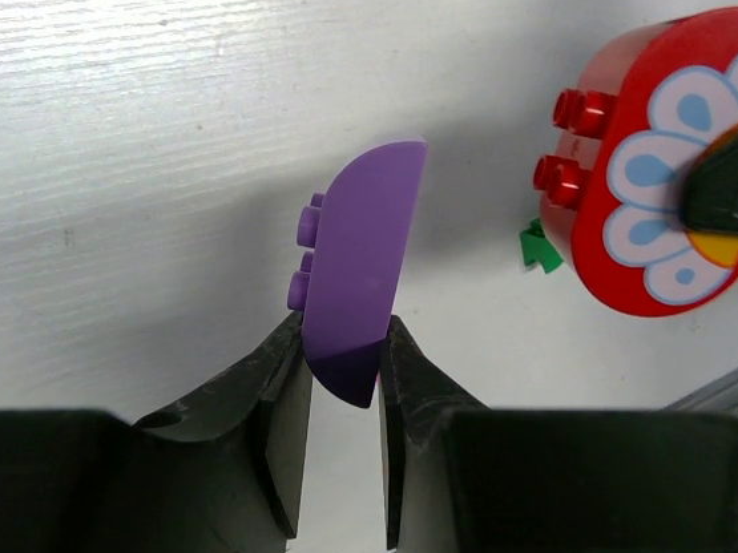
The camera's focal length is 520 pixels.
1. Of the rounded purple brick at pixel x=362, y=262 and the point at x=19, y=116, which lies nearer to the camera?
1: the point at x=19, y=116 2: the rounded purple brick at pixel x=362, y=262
2
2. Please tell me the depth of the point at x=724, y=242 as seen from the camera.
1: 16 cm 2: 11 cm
2
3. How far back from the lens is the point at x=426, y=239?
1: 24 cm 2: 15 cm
1
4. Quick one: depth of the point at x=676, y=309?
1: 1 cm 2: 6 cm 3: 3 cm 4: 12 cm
4
